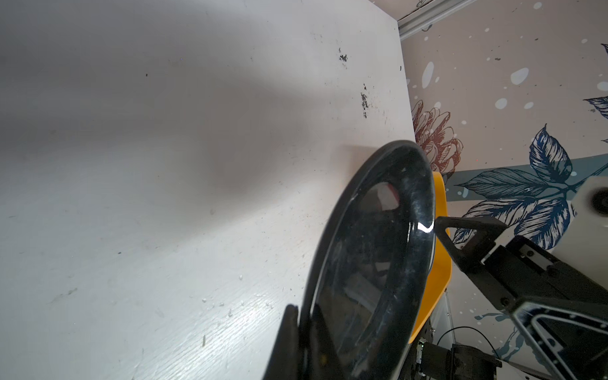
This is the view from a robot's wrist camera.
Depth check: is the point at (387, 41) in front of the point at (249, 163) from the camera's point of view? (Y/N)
N
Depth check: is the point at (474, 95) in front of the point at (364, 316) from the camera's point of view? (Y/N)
N
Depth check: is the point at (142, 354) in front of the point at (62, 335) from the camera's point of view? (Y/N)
N
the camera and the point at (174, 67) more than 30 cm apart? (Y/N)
N
